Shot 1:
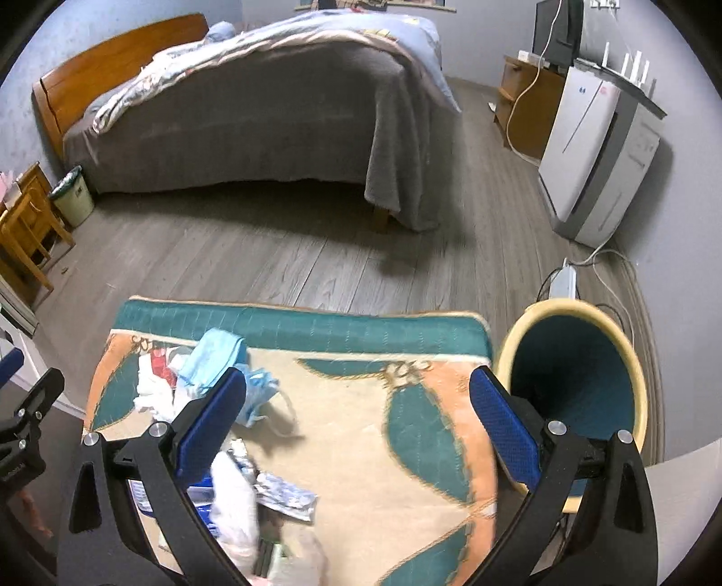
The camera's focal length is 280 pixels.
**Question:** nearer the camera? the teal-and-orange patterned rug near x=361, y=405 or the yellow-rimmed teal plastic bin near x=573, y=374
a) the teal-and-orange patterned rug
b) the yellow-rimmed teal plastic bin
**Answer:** a

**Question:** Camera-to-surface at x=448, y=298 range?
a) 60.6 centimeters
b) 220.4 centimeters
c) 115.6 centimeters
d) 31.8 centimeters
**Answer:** a

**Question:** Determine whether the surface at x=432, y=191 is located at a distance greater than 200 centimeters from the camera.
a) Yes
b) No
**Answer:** b

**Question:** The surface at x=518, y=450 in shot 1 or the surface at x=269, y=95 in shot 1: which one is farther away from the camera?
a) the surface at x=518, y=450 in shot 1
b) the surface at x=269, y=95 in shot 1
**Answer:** b

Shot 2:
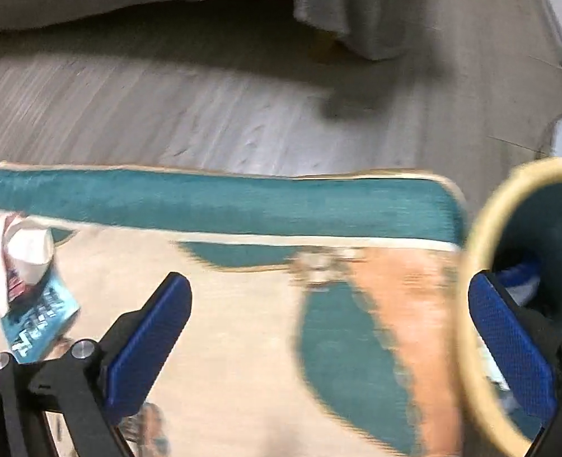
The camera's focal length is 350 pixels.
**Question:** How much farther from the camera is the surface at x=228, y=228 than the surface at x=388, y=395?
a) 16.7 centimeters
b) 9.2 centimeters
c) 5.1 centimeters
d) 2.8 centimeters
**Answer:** c

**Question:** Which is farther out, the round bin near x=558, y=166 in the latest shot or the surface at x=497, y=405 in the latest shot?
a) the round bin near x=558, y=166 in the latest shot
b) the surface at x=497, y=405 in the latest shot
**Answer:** a

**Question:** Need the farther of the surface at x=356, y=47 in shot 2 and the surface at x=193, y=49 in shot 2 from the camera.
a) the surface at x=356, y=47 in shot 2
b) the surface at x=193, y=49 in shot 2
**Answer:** b

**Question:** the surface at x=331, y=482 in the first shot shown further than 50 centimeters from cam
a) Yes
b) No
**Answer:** b

